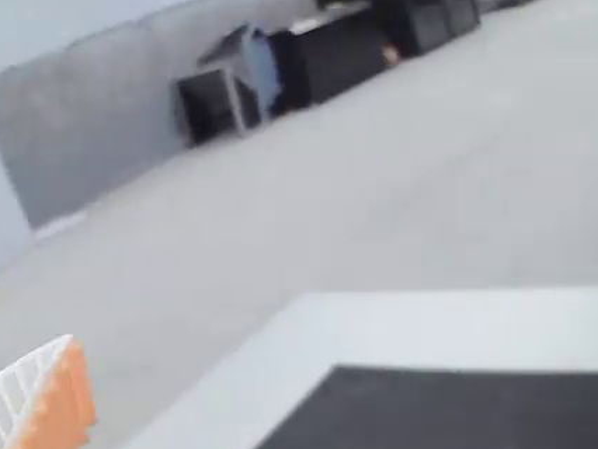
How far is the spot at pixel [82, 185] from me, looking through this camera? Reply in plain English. Around 376.4 cm.
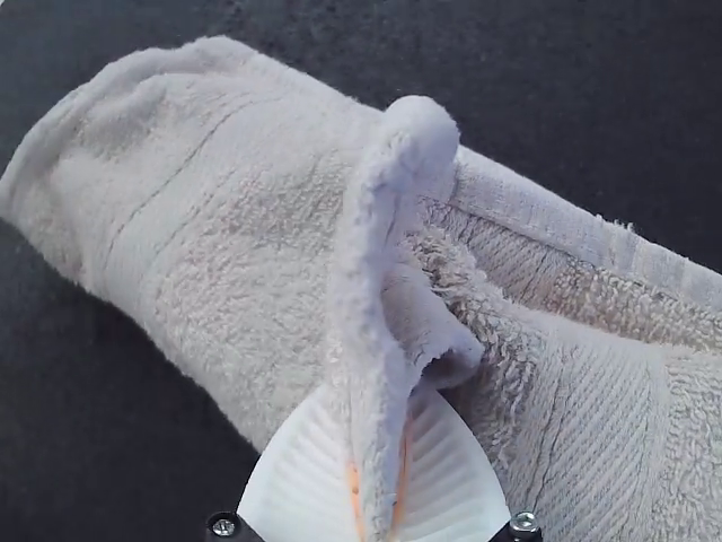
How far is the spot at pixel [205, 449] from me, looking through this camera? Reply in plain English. Around 19.1 cm.
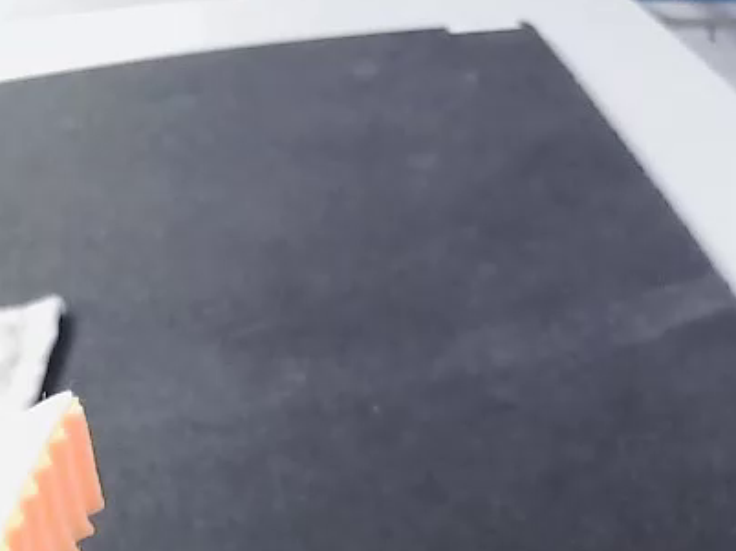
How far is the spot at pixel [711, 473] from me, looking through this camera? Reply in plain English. Around 37.7 cm.
